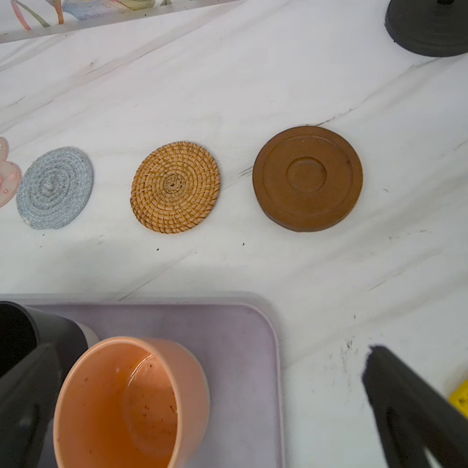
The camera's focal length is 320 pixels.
Along where the gripper points, the separation between its tips and the brown wooden coaster near (306,165) is 25.2 cm.
The end effector reaches the peach-orange cup near (133,399) with its fingertips after moving 7.0 cm to the left, 19.7 cm down and 11.4 cm forward.
Measured sideways from the fingers, the position of the brown wooden coaster near (306,165) is 9.8 cm to the right.
Compared with the fingertips, the woven tan disc near (178,179) sits off to the side by 4.0 cm to the left.
